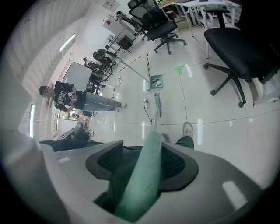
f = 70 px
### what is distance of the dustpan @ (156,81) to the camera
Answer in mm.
Looks like 1056 millimetres.

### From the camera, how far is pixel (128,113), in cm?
It's roughly 142.3 centimetres from the lens.

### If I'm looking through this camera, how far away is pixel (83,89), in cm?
I'd say 187.9 centimetres.

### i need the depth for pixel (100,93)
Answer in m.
I'd say 3.264 metres.

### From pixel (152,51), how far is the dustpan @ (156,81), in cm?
I'd say 98.5 centimetres.

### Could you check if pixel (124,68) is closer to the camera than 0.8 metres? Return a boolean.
False

